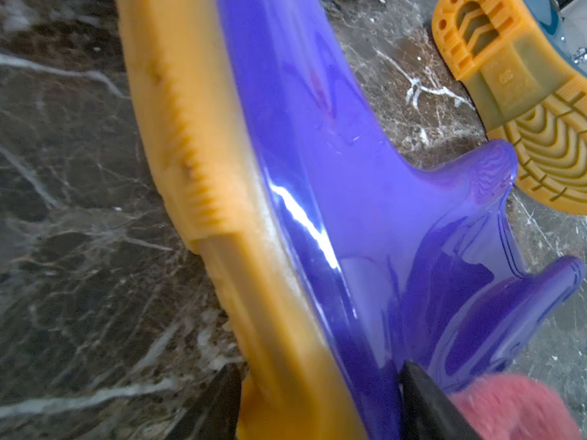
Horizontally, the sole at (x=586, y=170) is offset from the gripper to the right.
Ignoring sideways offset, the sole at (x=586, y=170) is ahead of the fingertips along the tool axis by 16.2 centimetres.
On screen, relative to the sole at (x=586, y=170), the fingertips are lower.
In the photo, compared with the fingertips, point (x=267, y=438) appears lower.
